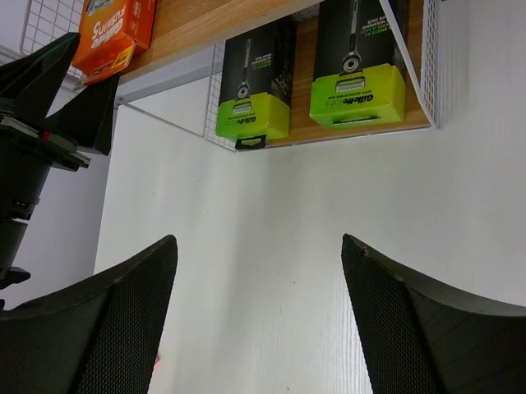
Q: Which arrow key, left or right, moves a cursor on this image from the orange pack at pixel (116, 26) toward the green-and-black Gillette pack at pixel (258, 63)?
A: right
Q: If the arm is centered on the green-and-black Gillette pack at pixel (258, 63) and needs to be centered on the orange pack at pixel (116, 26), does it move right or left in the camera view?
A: left
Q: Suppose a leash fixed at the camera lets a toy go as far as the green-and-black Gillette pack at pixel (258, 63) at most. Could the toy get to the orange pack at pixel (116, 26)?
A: yes
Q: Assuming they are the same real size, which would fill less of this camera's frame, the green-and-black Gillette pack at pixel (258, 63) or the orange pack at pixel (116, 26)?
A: the green-and-black Gillette pack
